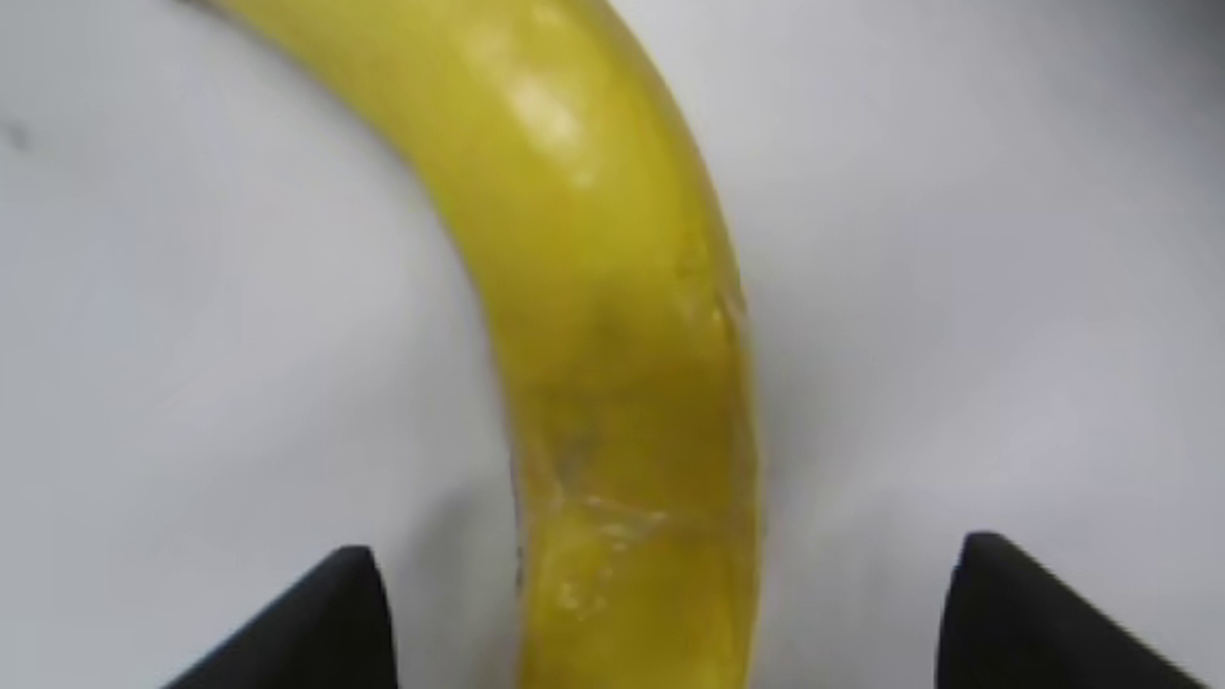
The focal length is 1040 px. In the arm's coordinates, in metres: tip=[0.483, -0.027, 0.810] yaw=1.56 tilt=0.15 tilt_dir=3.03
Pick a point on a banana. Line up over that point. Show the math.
Banana: at (619, 430)
Going straight down, the gripper lands at: (672, 597)
Gap right in the image ≈ -0.006 m
Gap up in the image ≈ 0.021 m
Image right, in the arm's axes = (cos(yaw), sin(yaw)) = (cos(1.56), sin(1.56)) = (0.011, 1.000)
Image up, in the arm's axes = (-sin(yaw), cos(yaw)) = (-1.000, 0.011)
Move = gap right * image right + gap up * image up = -0.006 * (0.011, 1.000) + 0.021 * (-1.000, 0.011) = (-0.021, -0.006) m
Target = tip + move = (0.483, -0.027) + (-0.021, -0.006) = (0.462, -0.033) m
Length of the move = sqrt((-0.021)^2 + (-0.006)^2) = 0.022 m
Already lined up (within 0.02 m)? 0.022 >= 0.02, so no
